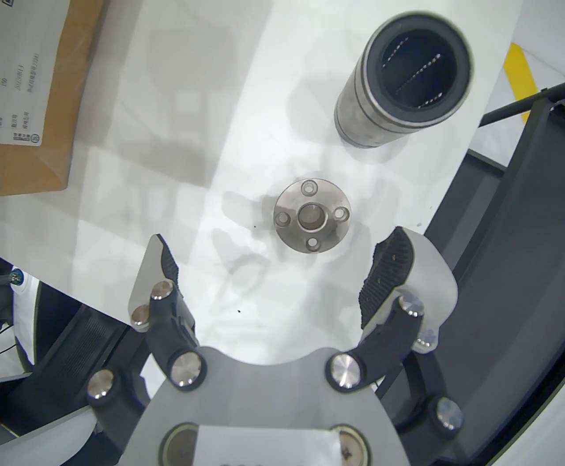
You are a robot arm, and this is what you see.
Input: the small round metal flange, width
Tell me briefly.
Output: Just about 5.6cm.
Input: How far away does the small round metal flange sit from the point where this was shot? Tell me briefly.
Output: It's 15.6cm away.
Input: At what distance from the camera does the black bore appear? Tell me briefly.
Output: About 12.0cm.
